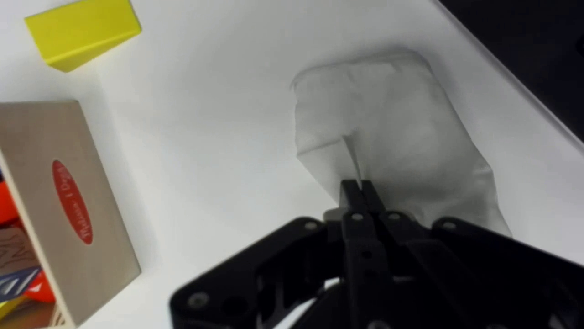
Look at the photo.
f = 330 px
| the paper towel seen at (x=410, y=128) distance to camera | 17 cm. |
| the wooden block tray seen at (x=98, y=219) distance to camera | 22 cm. |
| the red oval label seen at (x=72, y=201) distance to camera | 20 cm. |
